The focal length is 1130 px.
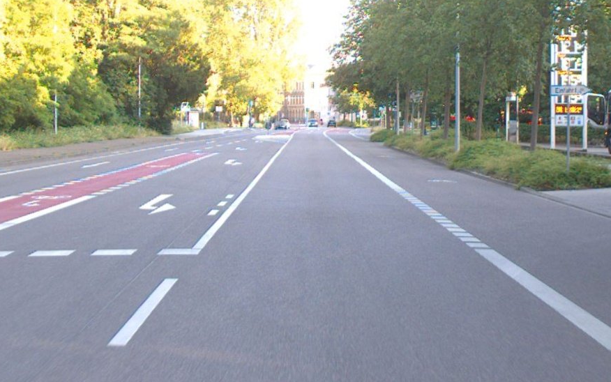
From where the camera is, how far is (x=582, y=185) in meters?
26.3

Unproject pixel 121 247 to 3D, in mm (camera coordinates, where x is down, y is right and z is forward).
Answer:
(636, -2175, 13506)

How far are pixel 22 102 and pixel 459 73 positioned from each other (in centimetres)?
2699

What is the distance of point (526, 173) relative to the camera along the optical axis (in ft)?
91.9

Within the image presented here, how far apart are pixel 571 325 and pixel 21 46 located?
56.4 meters

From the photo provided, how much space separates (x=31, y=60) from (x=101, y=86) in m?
13.2

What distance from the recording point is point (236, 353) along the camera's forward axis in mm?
7494

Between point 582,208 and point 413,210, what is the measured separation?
346cm

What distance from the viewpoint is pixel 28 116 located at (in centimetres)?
6332

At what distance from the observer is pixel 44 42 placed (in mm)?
61598

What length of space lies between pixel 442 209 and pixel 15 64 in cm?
4327

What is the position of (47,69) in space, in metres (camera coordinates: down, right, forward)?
(-6.50, -14.39, 63.07)

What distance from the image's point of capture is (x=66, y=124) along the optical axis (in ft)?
252

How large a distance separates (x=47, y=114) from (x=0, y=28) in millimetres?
7310

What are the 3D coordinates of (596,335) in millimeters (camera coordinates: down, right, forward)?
(1011, 2142, 8289)

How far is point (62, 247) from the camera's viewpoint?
13784mm

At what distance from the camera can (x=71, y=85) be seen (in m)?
71.4

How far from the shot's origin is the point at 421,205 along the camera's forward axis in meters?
20.7
